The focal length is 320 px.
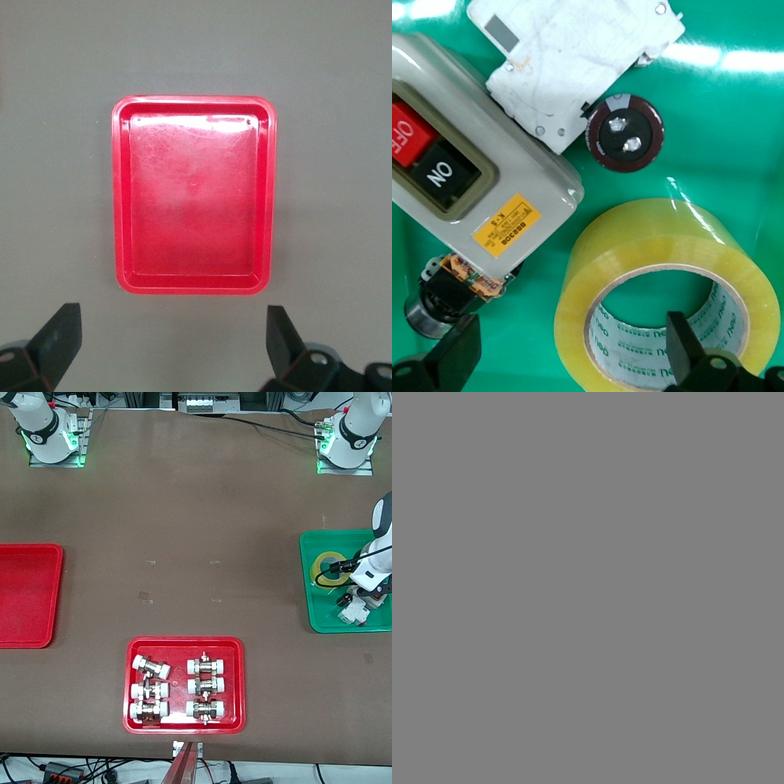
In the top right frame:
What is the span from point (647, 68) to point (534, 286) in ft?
0.478

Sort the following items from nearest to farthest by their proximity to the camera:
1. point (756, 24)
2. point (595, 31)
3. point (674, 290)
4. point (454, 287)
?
point (595, 31) → point (756, 24) → point (454, 287) → point (674, 290)

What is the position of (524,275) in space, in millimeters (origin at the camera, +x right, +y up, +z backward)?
(-41, -51, -202)

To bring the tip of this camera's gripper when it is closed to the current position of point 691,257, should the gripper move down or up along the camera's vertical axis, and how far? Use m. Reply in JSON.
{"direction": "up", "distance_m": 0.037}

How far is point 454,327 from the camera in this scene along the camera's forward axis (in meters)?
0.135

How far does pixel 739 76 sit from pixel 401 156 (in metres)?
0.159

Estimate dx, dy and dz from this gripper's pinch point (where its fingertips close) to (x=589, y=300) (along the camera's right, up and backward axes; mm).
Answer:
(7, 15, 15)

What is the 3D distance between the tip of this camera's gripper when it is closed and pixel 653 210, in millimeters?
70

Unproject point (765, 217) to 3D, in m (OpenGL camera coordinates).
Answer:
(0.103, -0.012, -0.179)

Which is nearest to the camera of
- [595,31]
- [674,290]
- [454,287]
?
[595,31]

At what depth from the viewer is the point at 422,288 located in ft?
0.573

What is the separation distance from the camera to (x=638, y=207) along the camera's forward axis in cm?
17.1

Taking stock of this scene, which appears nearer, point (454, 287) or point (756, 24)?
point (756, 24)

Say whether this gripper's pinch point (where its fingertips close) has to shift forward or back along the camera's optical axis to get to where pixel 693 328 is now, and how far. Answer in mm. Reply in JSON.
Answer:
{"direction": "forward", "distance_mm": 34}

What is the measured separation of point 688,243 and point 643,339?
0.098 metres

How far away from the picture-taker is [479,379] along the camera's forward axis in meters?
0.231

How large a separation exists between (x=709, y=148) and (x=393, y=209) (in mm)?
180

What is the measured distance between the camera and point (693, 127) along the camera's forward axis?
0.167 metres

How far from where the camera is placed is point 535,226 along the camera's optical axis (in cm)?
13.7

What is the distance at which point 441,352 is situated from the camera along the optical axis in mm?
117

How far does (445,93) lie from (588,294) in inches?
4.09

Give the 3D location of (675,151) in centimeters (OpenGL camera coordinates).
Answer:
(4.8, 2.4, -17.1)

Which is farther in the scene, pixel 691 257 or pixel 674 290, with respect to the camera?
pixel 674 290

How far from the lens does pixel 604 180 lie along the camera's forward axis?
0.179 meters

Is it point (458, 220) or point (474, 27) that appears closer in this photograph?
point (458, 220)

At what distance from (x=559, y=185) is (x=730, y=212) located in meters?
0.107

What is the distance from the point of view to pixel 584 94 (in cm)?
13.2
